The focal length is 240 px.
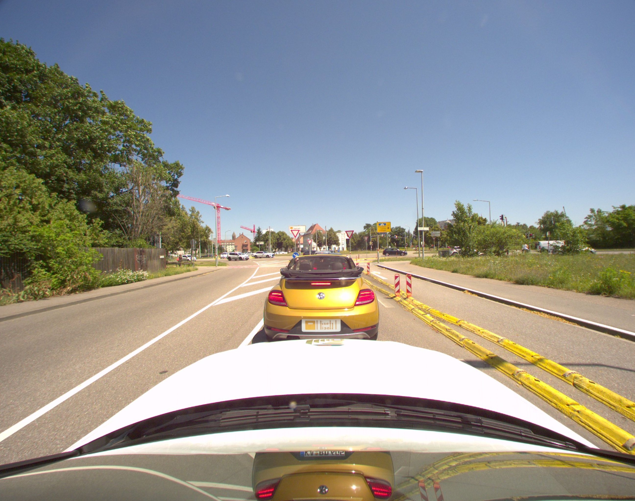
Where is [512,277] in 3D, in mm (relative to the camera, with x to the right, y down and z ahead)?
(7309, 1075, 9107)

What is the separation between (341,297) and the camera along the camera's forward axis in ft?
11.2

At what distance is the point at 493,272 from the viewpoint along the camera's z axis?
10427 millimetres

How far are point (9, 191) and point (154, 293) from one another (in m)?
8.28

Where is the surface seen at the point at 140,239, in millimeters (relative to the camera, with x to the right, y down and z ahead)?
(-12388, -622, 16271)

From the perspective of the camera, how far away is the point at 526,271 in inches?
335

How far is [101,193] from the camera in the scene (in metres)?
15.5

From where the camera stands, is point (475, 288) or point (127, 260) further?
point (127, 260)

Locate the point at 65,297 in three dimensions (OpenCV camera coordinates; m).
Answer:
(-10.01, 1.86, 9.26)

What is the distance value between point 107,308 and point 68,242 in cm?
585

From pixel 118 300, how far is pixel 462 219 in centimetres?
2657

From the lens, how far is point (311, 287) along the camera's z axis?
3.54m

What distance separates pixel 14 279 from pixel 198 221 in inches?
1207

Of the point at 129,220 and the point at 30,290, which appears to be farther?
the point at 129,220

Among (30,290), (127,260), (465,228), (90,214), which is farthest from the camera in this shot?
(465,228)

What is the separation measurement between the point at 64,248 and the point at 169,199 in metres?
15.0

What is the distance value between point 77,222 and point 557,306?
20409 mm

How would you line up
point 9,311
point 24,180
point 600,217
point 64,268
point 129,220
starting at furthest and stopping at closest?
1. point 600,217
2. point 129,220
3. point 24,180
4. point 64,268
5. point 9,311

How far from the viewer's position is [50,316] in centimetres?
658

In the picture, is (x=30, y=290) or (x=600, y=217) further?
(x=600, y=217)

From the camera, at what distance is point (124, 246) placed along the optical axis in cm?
1593

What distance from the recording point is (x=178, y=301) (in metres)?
8.02

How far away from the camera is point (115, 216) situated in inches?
653
